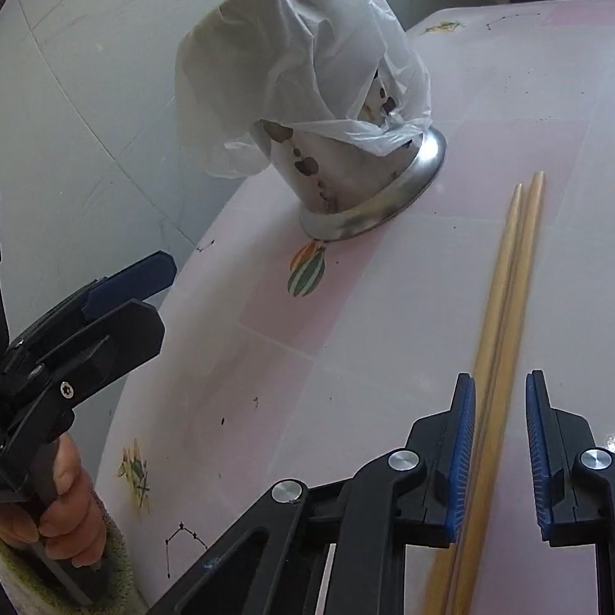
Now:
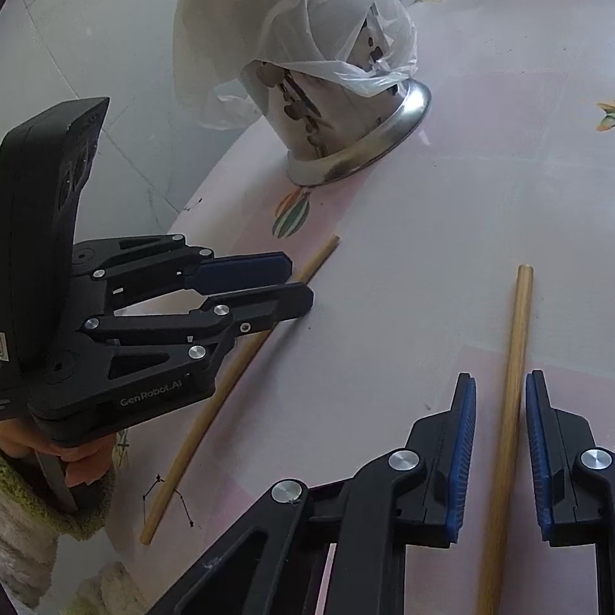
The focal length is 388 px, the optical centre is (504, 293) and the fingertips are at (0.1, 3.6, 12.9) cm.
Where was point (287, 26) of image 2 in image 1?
[293, 83]
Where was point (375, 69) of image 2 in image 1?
[388, 123]
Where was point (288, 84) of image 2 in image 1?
[298, 141]
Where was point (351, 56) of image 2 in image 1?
[362, 111]
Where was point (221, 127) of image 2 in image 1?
[230, 176]
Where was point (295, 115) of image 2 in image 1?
[306, 170]
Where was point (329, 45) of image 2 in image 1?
[338, 102]
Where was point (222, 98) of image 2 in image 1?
[230, 146]
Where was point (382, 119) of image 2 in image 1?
[397, 173]
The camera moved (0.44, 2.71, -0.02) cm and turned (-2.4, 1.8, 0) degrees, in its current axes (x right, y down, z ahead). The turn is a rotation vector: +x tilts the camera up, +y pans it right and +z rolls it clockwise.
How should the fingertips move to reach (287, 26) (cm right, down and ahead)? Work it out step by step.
Match in image 1: (293, 83)
Lens distortion: too large to triangulate
Depth by eye: about 12.9 cm
Right of the camera: about -10.3 cm
Down from the camera: about -12.7 cm
From the fingertips = (right, down, depth) - fingertips = (-10.3, -12.7, 12.9) - (0.1, 3.6, 12.9) = (-10.4, -16.3, 0.0) cm
Would the fingertips close on that exact spot? no
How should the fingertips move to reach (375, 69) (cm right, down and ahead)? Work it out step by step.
Match in image 1: (388, 123)
Lens distortion: too large to triangulate
Depth by eye: about 18.6 cm
Right of the camera: about -7.4 cm
Down from the camera: about -12.8 cm
From the fingertips = (right, down, depth) - fingertips = (-7.4, -12.8, 18.6) - (0.1, 3.6, 12.9) = (-7.5, -16.4, 5.7) cm
Would the fingertips close on that exact spot? no
